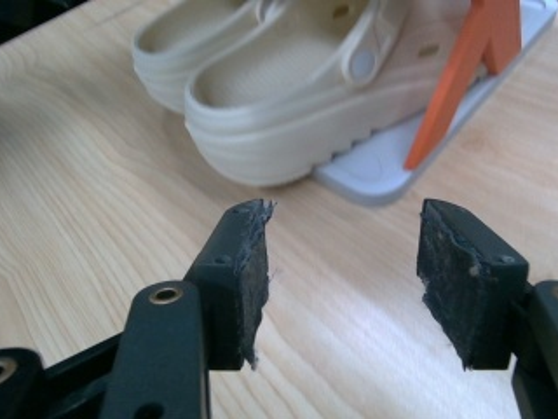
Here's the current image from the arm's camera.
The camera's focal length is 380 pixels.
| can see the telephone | no |
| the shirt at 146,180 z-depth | no shirt in this image |
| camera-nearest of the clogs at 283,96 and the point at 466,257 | the point at 466,257 |
